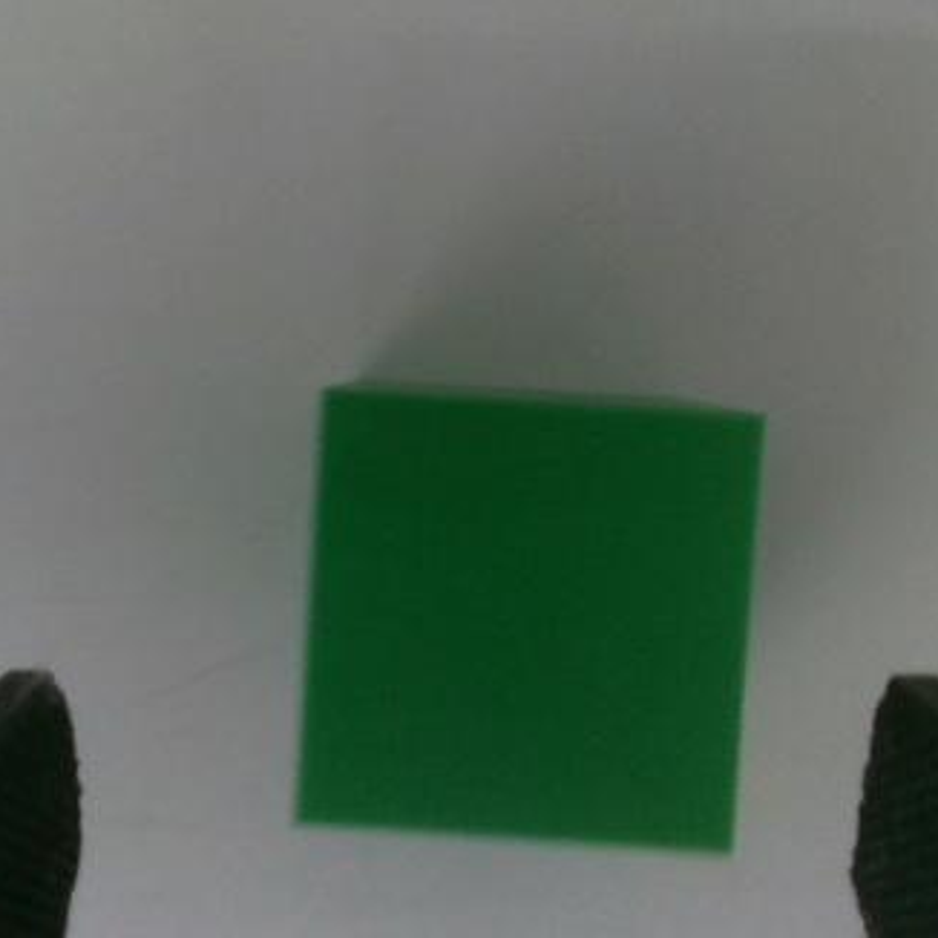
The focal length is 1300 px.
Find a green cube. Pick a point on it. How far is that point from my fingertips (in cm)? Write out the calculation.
Where the fingertips would meet: at (461, 777), depth ~ 11.9 cm
Green cube: at (525, 680), depth ~ 14.0 cm
Forward = object depth - fingertip depth = 14.0 - 11.9 = 2.1 cm
Right of the fingertips ~ 0.8 cm
Down from the fingertips ~ -0.5 cm
Straight-line distance = sqrt(forward**2 + right**2 + down**2) = sqrt(2.1**2 + 0.8**2 + (-0.5)**2) = 2.3 cm
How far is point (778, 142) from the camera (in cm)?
18.6
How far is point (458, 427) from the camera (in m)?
0.139
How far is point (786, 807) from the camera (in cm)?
18.9
